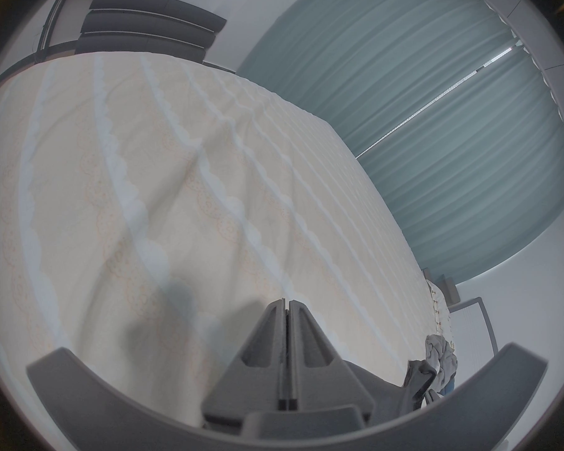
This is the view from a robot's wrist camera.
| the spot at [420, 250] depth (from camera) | 125.0 cm |
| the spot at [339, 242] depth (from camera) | 25.0 cm |
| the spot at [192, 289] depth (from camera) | 9.3 cm |
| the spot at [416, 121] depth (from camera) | 87.2 cm |
